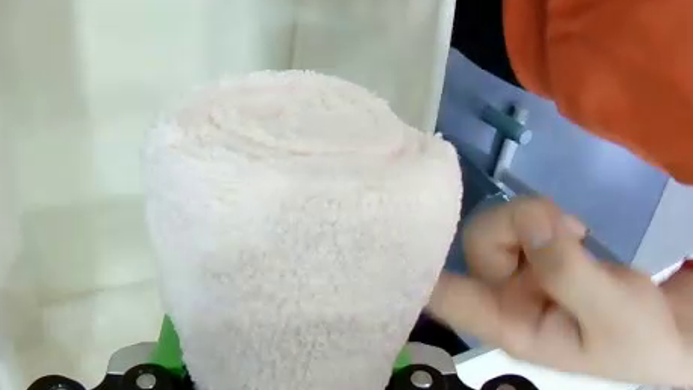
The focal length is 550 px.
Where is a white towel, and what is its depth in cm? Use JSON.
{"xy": [304, 212], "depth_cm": 8.5}
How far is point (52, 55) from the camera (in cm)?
27.8
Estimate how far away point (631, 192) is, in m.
2.341
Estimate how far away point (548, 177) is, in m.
1.955
